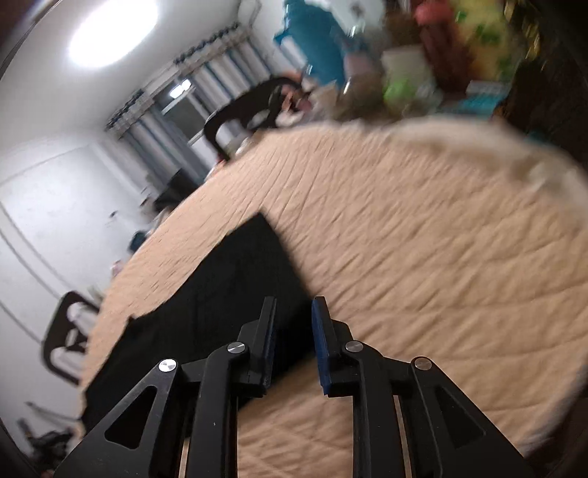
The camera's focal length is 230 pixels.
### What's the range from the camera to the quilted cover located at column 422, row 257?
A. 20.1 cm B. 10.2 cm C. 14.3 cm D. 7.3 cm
C. 14.3 cm

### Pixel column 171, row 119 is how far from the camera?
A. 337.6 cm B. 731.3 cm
A. 337.6 cm

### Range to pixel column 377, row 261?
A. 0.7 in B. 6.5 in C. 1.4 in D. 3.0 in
B. 6.5 in

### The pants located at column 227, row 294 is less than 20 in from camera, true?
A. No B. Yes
B. Yes

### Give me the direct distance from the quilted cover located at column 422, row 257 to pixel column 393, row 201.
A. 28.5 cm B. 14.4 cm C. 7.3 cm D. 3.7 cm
C. 7.3 cm

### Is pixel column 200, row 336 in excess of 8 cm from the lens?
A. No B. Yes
B. Yes

